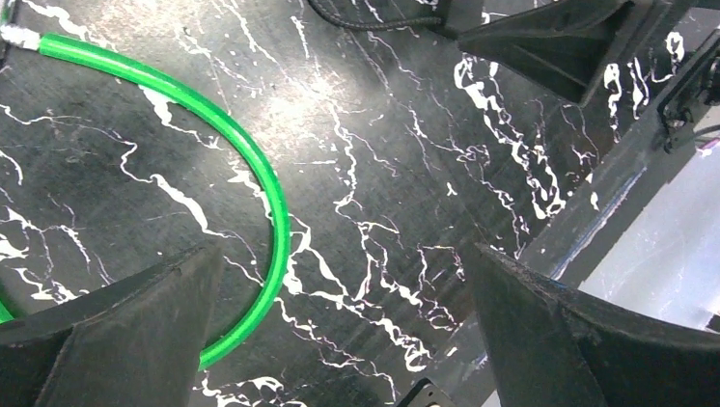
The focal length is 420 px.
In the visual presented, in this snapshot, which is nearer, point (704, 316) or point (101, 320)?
point (101, 320)

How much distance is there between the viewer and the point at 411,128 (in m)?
0.336

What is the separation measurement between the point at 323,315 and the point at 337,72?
0.633 ft

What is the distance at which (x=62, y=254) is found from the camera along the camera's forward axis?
0.794 feet

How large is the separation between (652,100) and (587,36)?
375 mm

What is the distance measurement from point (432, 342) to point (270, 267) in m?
0.201

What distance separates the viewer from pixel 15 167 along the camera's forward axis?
0.721 ft

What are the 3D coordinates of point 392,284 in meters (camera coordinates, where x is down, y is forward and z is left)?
(0.072, 0.372, -0.029)

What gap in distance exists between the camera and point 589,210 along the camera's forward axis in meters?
0.485

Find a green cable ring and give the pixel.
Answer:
(267, 188)

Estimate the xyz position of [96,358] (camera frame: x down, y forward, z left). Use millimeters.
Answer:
(29, 76, 49)

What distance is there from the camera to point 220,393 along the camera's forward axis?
1.048ft

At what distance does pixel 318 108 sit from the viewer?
29.4 cm

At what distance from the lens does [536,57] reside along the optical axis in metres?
0.229

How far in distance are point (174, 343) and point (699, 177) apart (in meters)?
0.713

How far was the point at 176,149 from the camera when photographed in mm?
256

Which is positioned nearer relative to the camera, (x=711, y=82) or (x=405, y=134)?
(x=405, y=134)

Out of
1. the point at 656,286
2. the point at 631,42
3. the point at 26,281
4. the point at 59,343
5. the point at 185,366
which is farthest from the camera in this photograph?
the point at 656,286
